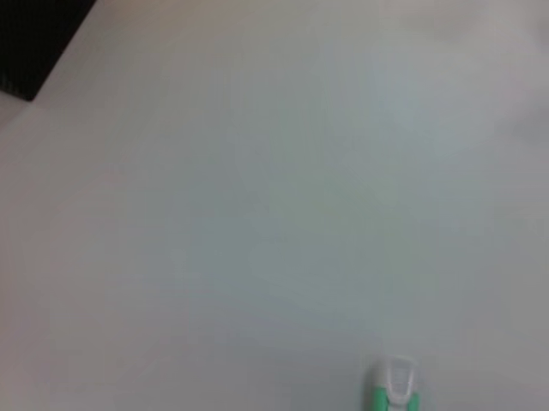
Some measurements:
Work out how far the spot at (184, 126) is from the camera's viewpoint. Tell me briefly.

Along the camera's viewing axis, the spot at (184, 126) is 22.7 cm out.

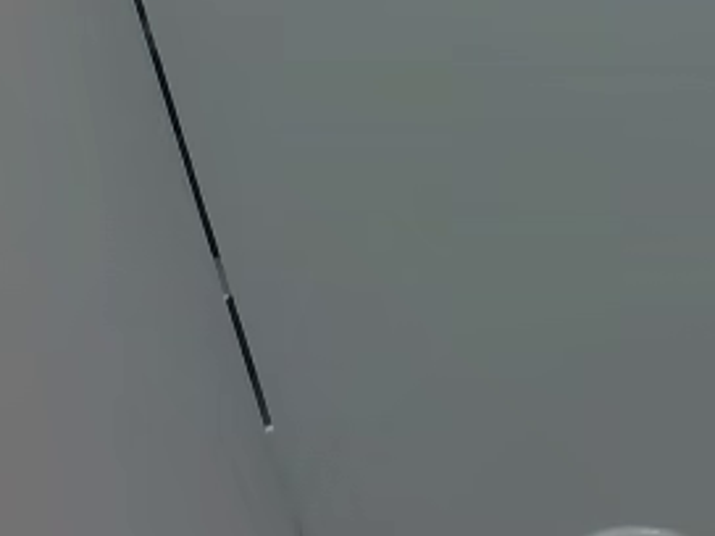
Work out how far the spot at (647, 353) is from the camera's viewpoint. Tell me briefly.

Along the camera's viewing axis, the spot at (647, 353) is 69.5 cm out.

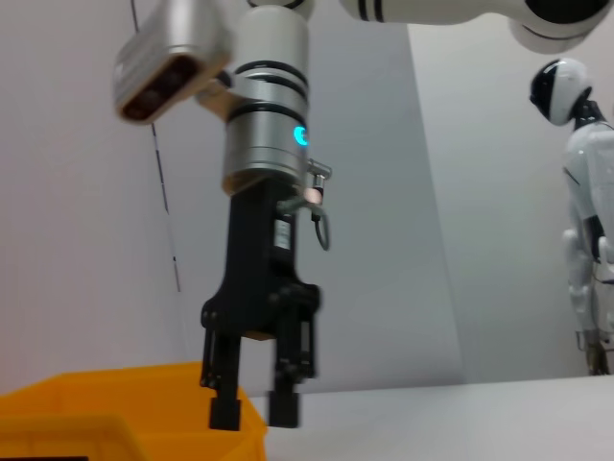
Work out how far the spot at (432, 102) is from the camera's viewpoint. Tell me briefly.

Along the camera's viewing axis, the spot at (432, 102) is 240.1 cm out.

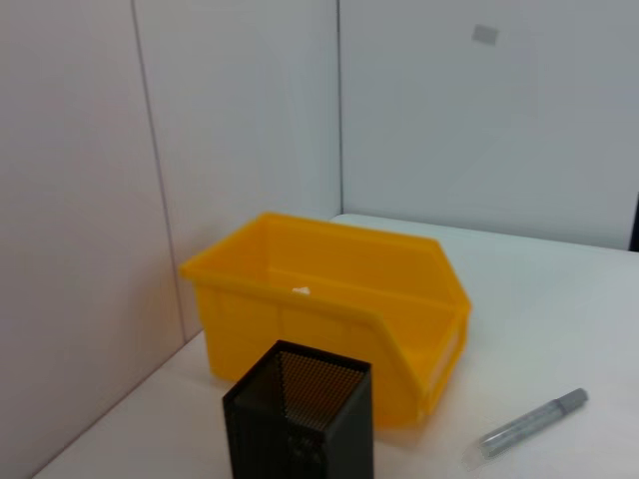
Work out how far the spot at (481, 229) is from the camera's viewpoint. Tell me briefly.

Along the camera's viewing axis, the spot at (481, 229) is 85.4 cm out.

